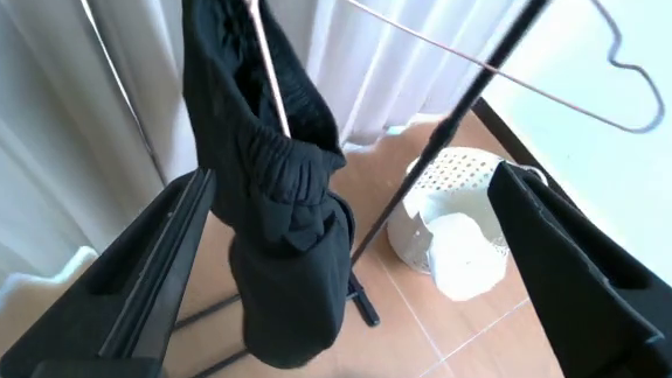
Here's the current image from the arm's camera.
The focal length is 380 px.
[request] Tell me the distance between the camera and the point at [352, 299]. (Unit: m) Reply in plain English.
[reply] In this image, the depth of the point at [352, 299] is roughly 1.31 m.
[request] quick check: the point at [671, 257] or the point at [99, 55] closer to cam? Reply in plain English.
[reply] Checking the point at [671, 257] against the point at [99, 55], the one with less depth is the point at [99, 55].
[request] So how far is the point at [452, 344] from the point at [641, 6]? (Unit: m) Reply in plain English.
[reply] Measured point to point, the point at [452, 344] and the point at [641, 6] are 1.23 m apart.
[request] So how far is the point at [649, 242] from the point at [99, 55]? (Unit: m) Reply in plain English.
[reply] The distance separating the point at [649, 242] and the point at [99, 55] is roughly 1.80 m.
[request] From this vantage point, how far off is the point at [641, 6]? (Unit: m) Reply in plain English.
[reply] Looking through the camera, the point at [641, 6] is about 1.21 m away.
